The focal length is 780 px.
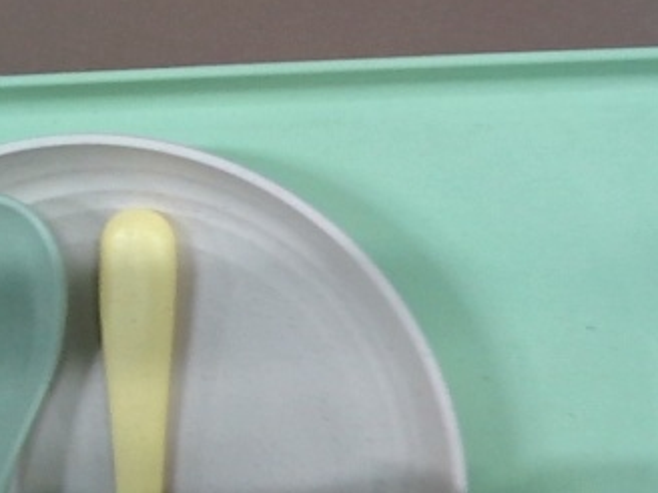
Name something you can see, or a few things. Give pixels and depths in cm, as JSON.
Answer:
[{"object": "fork", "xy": [145, 445], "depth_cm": 22.4}, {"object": "plate", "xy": [289, 465], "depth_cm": 22.8}]

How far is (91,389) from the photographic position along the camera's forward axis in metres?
0.233

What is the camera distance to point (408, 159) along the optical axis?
225mm

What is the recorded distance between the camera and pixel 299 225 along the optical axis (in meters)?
0.221

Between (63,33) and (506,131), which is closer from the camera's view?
(506,131)

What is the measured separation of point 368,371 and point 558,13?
4.66 inches

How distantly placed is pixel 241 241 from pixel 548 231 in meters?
0.088

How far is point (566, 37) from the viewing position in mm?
222

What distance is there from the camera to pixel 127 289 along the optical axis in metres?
0.220

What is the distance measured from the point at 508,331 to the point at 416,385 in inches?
1.22

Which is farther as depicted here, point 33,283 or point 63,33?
point 63,33

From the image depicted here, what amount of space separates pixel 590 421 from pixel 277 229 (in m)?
0.106

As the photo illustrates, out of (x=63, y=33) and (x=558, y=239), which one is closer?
(x=558, y=239)

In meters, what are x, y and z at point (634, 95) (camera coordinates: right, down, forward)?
(0.087, -0.044, 0.216)

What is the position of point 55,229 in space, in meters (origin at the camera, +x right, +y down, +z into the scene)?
(-0.077, -0.005, 0.230)

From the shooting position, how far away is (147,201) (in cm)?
22.5

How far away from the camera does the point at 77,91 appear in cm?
23.8

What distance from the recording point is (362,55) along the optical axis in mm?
230
